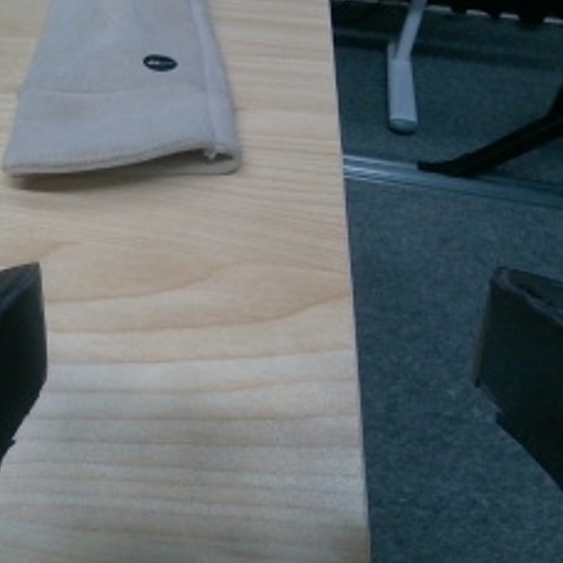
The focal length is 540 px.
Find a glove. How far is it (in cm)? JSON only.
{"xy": [124, 102], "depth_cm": 21.3}
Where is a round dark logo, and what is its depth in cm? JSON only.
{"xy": [159, 62], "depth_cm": 23.5}
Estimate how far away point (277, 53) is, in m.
0.279
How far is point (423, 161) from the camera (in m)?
1.270
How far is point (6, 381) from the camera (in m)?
0.079
